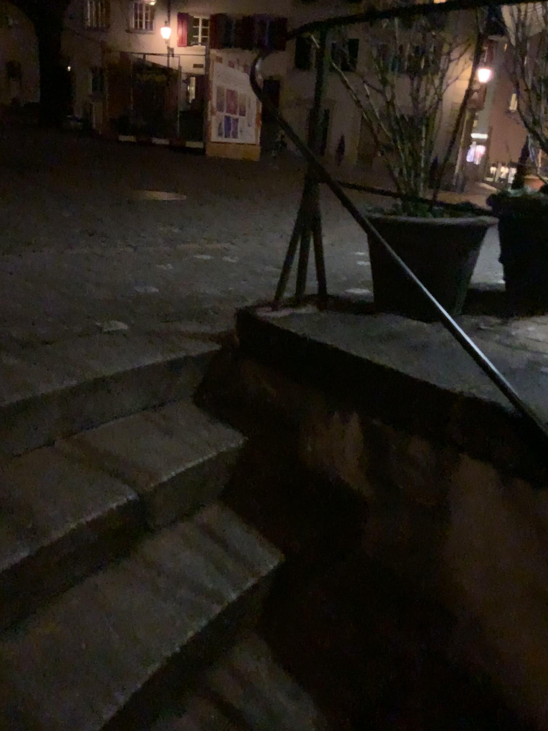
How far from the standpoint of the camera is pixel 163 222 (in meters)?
4.35

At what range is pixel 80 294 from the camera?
251 centimetres

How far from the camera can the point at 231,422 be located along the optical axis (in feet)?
6.32

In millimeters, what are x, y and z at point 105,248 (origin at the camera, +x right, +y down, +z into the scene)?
(-957, -623, 3451)

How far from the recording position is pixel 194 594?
1.40 metres

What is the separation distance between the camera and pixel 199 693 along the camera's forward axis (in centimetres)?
133

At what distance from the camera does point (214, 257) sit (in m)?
3.35

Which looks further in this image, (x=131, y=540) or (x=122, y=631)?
(x=131, y=540)

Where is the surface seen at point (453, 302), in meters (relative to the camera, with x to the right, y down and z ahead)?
(0.65, -0.20, 2.17)

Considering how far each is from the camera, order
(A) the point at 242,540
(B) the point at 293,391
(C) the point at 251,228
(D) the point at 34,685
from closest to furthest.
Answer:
(D) the point at 34,685, (A) the point at 242,540, (B) the point at 293,391, (C) the point at 251,228

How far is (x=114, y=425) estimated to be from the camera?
5.86 ft

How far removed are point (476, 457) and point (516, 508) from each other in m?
0.15

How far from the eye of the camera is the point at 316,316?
6.71ft

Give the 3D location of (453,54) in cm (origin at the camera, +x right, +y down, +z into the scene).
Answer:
(55, -93, 185)

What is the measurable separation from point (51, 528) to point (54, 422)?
15.3 inches

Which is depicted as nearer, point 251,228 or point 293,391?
point 293,391

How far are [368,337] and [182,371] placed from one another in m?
0.60

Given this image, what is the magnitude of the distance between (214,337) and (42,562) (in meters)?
1.01

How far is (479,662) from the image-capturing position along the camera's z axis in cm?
160

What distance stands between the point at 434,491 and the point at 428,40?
4.54 ft

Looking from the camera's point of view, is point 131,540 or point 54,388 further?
point 54,388

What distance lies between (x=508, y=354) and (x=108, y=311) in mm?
1430

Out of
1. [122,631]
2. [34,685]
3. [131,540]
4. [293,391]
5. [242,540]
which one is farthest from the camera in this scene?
[293,391]
